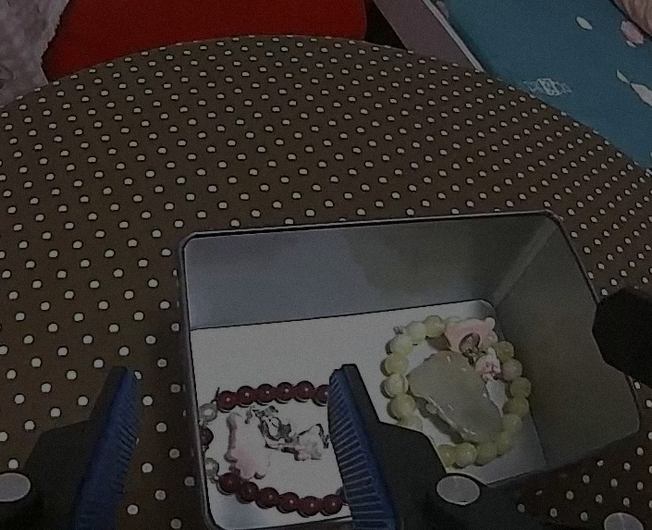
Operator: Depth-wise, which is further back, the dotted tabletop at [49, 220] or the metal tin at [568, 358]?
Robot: the dotted tabletop
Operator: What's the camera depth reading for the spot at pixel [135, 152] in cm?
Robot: 28.7 centimeters
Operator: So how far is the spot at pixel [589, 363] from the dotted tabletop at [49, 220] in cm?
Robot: 24.6 centimeters
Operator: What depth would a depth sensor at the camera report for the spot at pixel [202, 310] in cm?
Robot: 21.9 centimeters
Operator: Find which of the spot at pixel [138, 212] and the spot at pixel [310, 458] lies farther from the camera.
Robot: the spot at pixel [138, 212]
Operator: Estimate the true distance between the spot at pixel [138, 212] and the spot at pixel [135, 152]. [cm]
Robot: 4.2 centimeters
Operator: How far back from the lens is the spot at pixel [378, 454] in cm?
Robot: 9.4 centimeters
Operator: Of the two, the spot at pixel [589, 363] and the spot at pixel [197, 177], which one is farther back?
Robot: the spot at pixel [197, 177]
